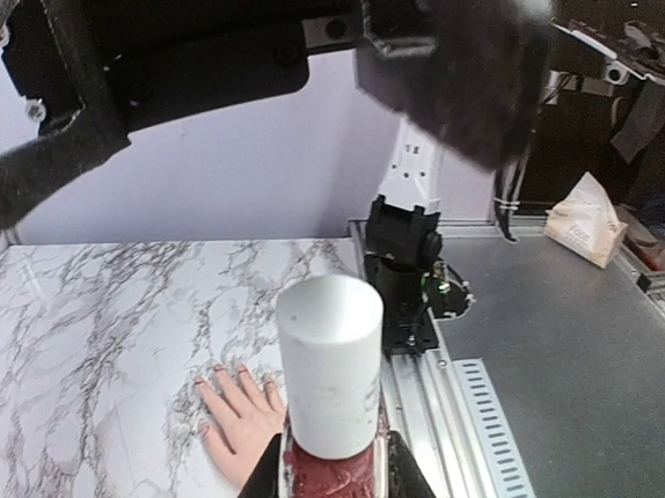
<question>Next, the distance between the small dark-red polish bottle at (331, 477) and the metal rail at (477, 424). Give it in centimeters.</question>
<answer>Approx. 35.9 cm.</answer>
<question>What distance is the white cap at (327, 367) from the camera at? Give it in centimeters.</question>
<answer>Approx. 5.4 cm.</answer>
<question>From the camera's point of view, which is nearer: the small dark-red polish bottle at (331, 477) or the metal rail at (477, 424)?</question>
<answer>The small dark-red polish bottle.</answer>
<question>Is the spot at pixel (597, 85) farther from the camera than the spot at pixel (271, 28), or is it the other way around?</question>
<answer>The spot at pixel (597, 85).</answer>
